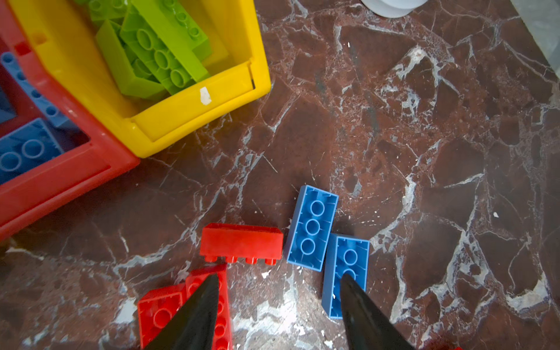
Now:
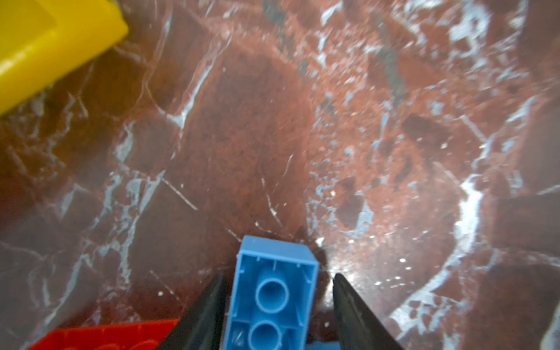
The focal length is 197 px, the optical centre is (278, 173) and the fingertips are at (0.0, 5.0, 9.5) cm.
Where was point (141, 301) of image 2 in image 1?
[246, 214]
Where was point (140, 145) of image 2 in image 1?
[254, 138]
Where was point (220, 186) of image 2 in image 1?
[289, 162]
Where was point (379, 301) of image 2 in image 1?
[363, 232]
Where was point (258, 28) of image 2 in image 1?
[312, 92]
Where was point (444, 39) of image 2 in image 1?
[398, 107]
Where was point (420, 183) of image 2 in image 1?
[385, 174]
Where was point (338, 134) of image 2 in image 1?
[346, 145]
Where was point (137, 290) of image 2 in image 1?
[244, 209]
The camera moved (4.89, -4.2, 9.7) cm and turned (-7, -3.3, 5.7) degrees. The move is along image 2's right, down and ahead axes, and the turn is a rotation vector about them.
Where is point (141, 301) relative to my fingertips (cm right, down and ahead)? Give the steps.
Match in image 1: (246, 214)
Lens distortion: small
Corrected for the turn = (246, 214) rotated by (7, 3.3, -5.7) degrees = (261, 192)
Shift in x = 261 − 141 = 120 px
Pixels from centre = 261 − 278 = -17 px
Depth = (focal length × move right − pixels from centre × move ahead) ÷ shift = (197 × 4.89 − (-17) × 9.7) ÷ 120 = (963.33 − (-164.9)) ÷ 120 = 1128.23 ÷ 120 = 9.4 cm
Right of the camera ≈ -6.6 cm
Down from the camera ≈ 5.7 cm
From the fingertips = (right, down, depth) − fingertips = (-6.6, 5.7, 9.4) − (0.0, 5.0, 9.5) = (-6.6, 0.7, -0.1) cm
If I closed now, would that point be between the fingertips? no
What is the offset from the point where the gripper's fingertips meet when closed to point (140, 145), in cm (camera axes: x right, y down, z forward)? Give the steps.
Match in image 1: (254, 138)
Lens distortion: small
Corrected for the turn = (254, 138) rotated by (7, 3.3, -5.7) degrees = (260, 115)
Shift in x = 260 − 140 = 120 px
Pixels from centre = 260 − 278 = -18 px
Depth = (focal length × move right − pixels from centre × move ahead) ÷ shift = (197 × 4.89 − (-18) × 9.7) ÷ 120 = (963.33 − (-174.6)) ÷ 120 = 1137.93 ÷ 120 = 9.5 cm
Right of the camera = (x − centre x) × depth ÷ focal length = (140 − 278) × 9.5 ÷ 197 = -6.7 cm
Down from the camera = (y − centre y) × depth ÷ focal length = (145 − 173) × 9.5 ÷ 197 = -1.4 cm
From the fingertips = (right, down, depth) − fingertips = (-6.7, -1.4, 9.5) − (0.0, 5.0, 9.5) = (-6.7, -6.4, 0.0) cm
If I closed now, would that point be between the fingertips? no
